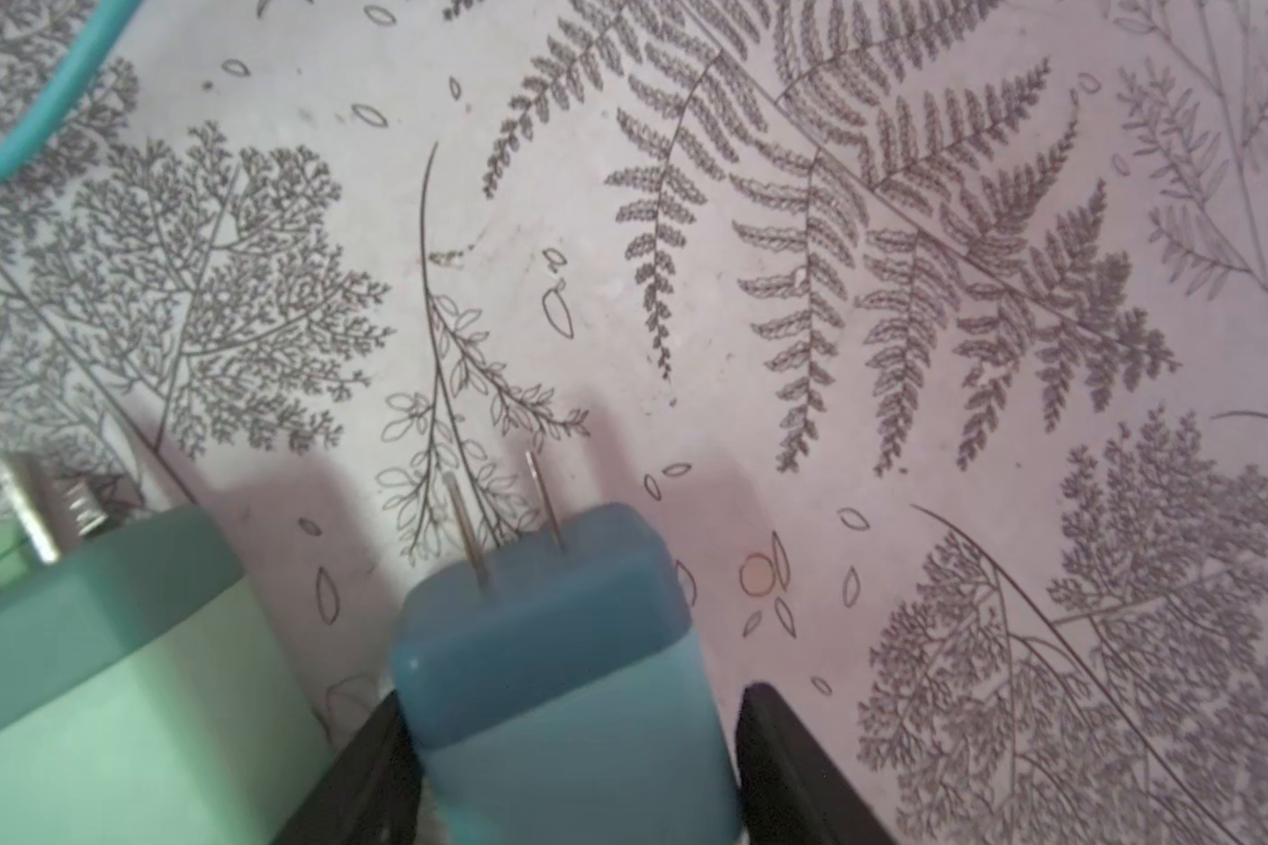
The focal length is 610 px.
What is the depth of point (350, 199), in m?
0.10
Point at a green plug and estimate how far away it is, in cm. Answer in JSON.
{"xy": [53, 697], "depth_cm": 7.1}
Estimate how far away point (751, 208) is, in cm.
11.2
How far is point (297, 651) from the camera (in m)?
0.10
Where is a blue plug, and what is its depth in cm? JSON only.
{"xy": [539, 648], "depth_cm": 8.1}
